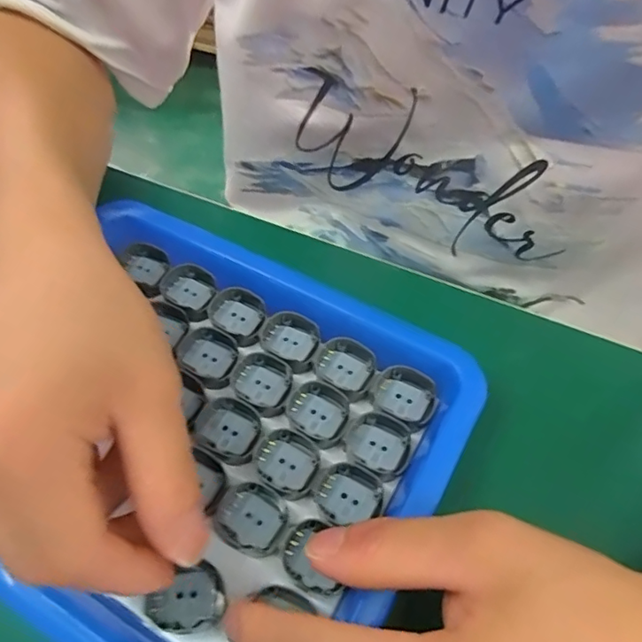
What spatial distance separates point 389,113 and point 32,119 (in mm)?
152

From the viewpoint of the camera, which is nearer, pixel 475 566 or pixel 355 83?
pixel 475 566

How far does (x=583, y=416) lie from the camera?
24.9 centimetres

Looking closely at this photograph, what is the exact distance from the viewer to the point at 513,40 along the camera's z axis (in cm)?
19.9

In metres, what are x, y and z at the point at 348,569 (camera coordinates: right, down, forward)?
(0.009, 0.077, 0.162)

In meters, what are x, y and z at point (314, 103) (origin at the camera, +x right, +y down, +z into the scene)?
(-0.003, -0.102, 0.253)

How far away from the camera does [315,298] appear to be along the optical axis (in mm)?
258

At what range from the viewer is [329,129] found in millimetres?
258

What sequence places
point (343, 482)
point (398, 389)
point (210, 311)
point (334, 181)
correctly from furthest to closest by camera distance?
point (334, 181), point (210, 311), point (398, 389), point (343, 482)

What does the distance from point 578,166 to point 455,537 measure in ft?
0.504

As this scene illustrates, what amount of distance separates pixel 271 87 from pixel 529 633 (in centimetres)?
23.7

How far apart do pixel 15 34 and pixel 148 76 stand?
0.078 metres

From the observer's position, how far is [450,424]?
21.5cm

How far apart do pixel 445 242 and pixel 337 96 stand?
0.299 feet

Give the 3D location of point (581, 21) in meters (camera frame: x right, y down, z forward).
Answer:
(0.087, -0.100, 0.184)

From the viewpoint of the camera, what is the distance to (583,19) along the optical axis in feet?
0.602

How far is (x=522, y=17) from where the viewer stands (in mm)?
192

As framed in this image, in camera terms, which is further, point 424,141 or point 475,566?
point 424,141

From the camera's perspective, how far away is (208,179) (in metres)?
1.447

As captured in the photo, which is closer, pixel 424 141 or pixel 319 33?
pixel 319 33

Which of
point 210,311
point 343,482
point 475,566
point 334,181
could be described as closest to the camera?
point 475,566

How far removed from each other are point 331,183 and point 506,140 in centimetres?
9.8

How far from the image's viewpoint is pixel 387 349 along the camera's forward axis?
0.798 ft
